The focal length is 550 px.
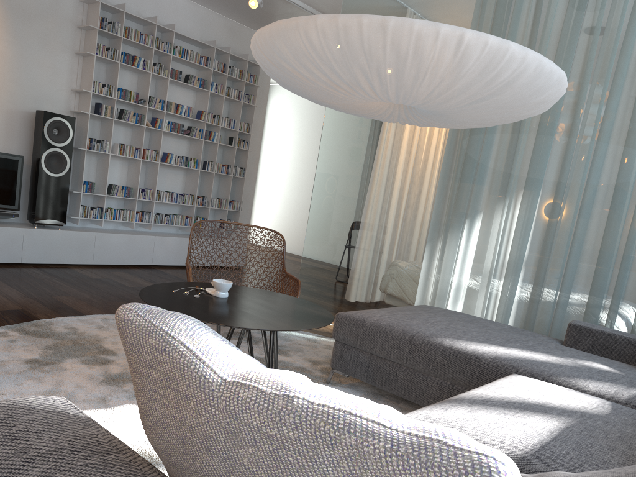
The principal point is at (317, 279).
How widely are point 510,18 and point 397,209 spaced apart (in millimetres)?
1411

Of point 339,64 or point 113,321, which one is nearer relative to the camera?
point 339,64

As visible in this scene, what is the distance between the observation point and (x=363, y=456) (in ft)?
1.34

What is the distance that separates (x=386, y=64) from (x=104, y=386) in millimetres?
1804

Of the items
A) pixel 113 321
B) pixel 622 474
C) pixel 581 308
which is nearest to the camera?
pixel 622 474

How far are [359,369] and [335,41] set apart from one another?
1.56 metres

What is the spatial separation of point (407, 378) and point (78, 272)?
11.1ft

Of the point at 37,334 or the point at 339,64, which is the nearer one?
the point at 339,64

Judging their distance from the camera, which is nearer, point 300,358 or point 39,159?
point 300,358

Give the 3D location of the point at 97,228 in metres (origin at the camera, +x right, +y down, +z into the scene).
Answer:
(-2.20, -0.51, 5.48)

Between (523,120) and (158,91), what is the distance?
3788 millimetres

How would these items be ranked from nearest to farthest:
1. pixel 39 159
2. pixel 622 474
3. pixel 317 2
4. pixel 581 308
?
pixel 622 474, pixel 581 308, pixel 39 159, pixel 317 2

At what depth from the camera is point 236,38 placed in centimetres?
630

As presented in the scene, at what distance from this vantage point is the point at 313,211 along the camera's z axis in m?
4.53

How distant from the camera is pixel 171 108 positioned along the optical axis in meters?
5.64

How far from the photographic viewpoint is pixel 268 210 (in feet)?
31.3

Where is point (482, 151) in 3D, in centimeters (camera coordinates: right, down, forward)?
(107, -84, 359)

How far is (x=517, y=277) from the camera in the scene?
3449mm

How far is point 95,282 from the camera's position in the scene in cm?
457

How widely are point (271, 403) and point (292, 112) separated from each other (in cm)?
917

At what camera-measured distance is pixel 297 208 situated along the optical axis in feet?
29.9

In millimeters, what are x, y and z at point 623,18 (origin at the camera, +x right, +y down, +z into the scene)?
(1699, -1452, 3057)

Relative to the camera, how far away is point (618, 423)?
1.71 m
